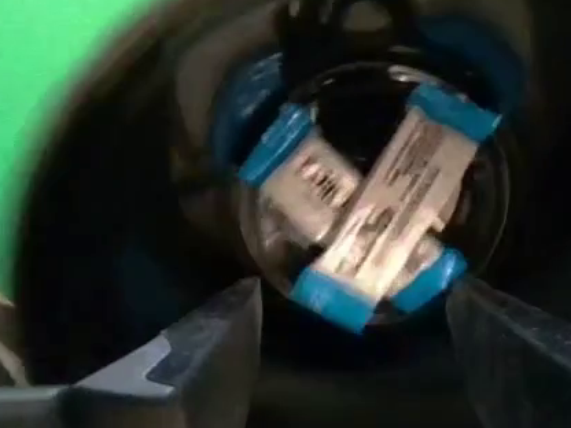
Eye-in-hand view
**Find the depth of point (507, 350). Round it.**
Roughly 7cm.

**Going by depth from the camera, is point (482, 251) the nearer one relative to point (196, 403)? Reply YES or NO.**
NO

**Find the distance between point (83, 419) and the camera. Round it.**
Somewhere near 4cm.

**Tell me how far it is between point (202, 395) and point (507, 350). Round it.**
Around 5cm, point to point.

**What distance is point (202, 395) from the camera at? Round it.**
About 6cm from the camera.

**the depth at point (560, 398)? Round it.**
Depth: 6cm.

